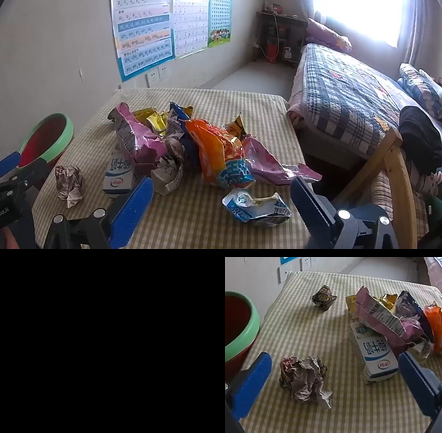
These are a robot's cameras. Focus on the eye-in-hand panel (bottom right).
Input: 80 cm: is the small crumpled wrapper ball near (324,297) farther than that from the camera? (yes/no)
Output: No
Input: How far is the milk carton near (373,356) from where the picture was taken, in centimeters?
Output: 23.8 cm
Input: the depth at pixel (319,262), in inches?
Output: 36.3 in
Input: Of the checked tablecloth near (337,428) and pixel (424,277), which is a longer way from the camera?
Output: Pixel (424,277)
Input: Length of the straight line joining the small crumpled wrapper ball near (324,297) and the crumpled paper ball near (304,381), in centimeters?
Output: 20.6 cm
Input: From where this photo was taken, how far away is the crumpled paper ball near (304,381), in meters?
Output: 0.204 m
